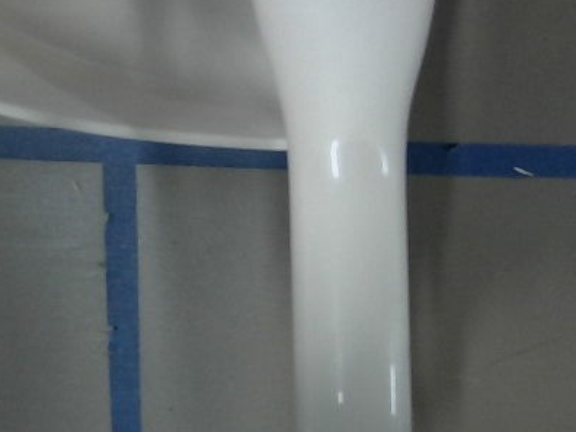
Q1. So how far away from us is the point at (408, 431) in this picture, in mm? Use a full sentence.
A1. In this image, the depth of the point at (408, 431) is roughly 131mm.

Q2. So how far away from us is the white brush near (346, 250) in this picture, in mm? Use a full sentence.
A2. In this image, the depth of the white brush near (346, 250) is roughly 127mm.

Q3. So how far away from us is the point at (489, 378) in this picture, in mm? Use a full sentence.
A3. In this image, the depth of the point at (489, 378) is roughly 220mm.

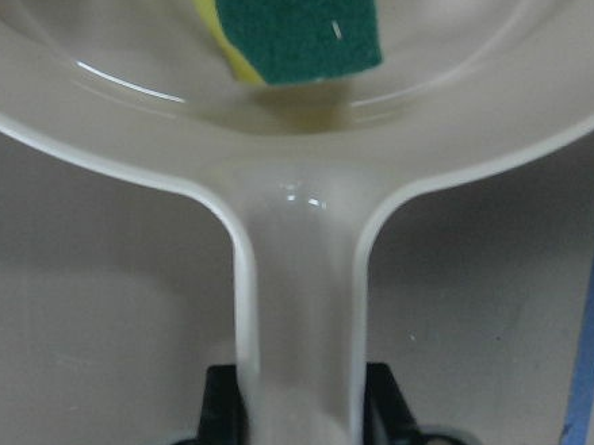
Q4. So how far away from us is the point at (171, 340) in this picture, in mm? Use a full sentence.
A4. In this image, the depth of the point at (171, 340) is roughly 214mm.

Q5. So how far away from us is the point at (192, 72) in this picture, in mm? Use a full sentence.
A5. In this image, the depth of the point at (192, 72) is roughly 186mm.

Q6. So how far away from us is the point at (531, 321) in this picture, in mm? Use a full sentence.
A6. In this image, the depth of the point at (531, 321) is roughly 231mm.

